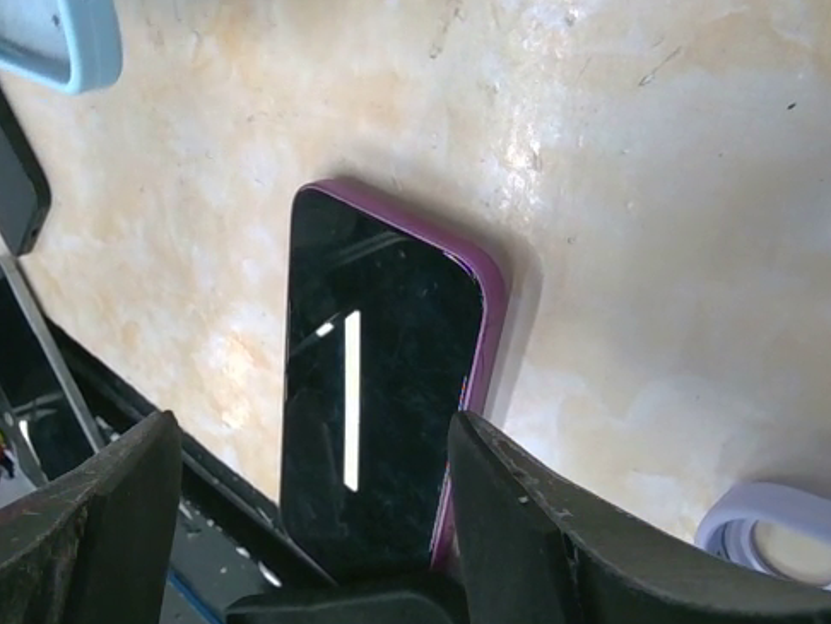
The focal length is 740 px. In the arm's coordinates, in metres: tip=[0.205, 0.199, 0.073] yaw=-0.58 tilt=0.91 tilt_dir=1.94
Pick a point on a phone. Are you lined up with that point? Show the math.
Phone: at (397, 284)
Spot straight below the gripper: (474, 349)
Offset right in the image ≈ -0.026 m
Offset up in the image ≈ 0.010 m
Image right, in the arm's axes = (cos(yaw), sin(yaw)) = (cos(-0.58), sin(-0.58)) = (0.836, -0.548)
Image up, in the arm's axes = (-sin(yaw), cos(yaw)) = (0.548, 0.836)
Move = offset right · image right + offset up · image up = -0.026 · (0.836, -0.548) + 0.010 · (0.548, 0.836) = (-0.016, 0.023) m
Goal = tip + move = (0.205, 0.199) + (-0.016, 0.023) = (0.189, 0.222) m
Length of the move = √((-0.016)² + 0.023²) = 0.028 m
Lined up (within 0.02 m)? 0.028 ≥ 0.02, so no
